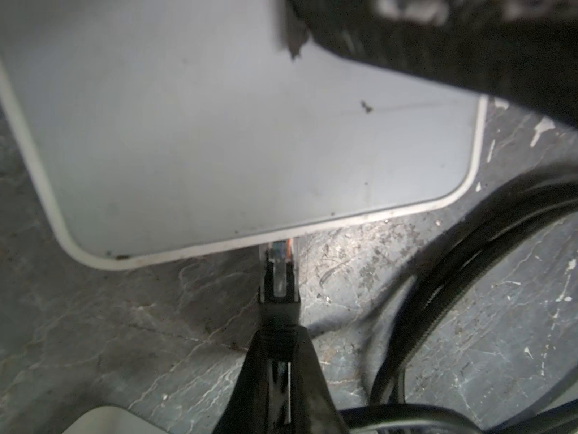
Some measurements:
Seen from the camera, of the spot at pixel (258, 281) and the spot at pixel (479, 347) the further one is the spot at pixel (479, 347).
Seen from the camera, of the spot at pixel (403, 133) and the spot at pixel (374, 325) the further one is the spot at pixel (374, 325).
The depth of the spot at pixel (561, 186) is 0.103 metres.
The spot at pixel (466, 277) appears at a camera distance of 0.093 metres.
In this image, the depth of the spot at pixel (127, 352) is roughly 0.087 metres.
